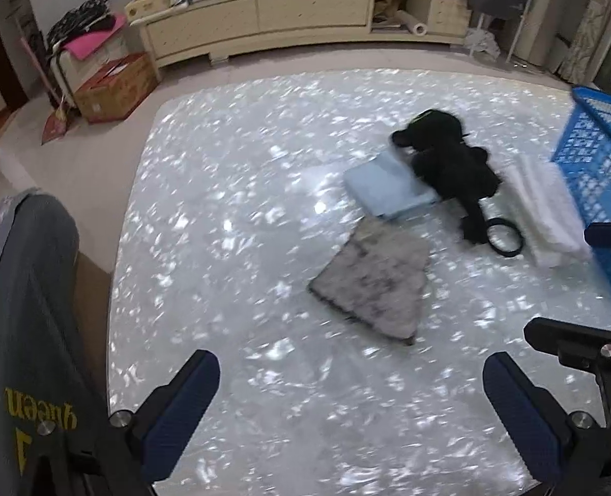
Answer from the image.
Q: How far from the camera would you say the white folded towel at (548,215) is? Measure in centimeters. Format: JSON
A: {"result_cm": 24}
Q: Depth to the cream sideboard at (293,17), please. Measure in centimeters. Format: JSON
A: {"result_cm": 119}
Q: Say which is more distant from the camera: the grey folded cloth at (372,281) or the white pearly table at (253,205). Format: JSON
A: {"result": "white pearly table"}
Q: What's the depth of the light blue folded cloth at (387,187) in this frame? Measure in centimeters. Format: JSON
A: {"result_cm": 30}
Q: How long would a straight line from the cream sideboard at (293,17) to the white folded towel at (548,215) be? Measure in centimeters. Format: JSON
A: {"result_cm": 147}
Q: Which one's further back, the cardboard box at (115,86) or the black fuzzy garment at (451,164)? Format: JSON
A: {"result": "cardboard box"}
Q: Determine whether the surface at (366,366) is located at a distance greater than 50 cm from the camera. Format: JSON
A: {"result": false}
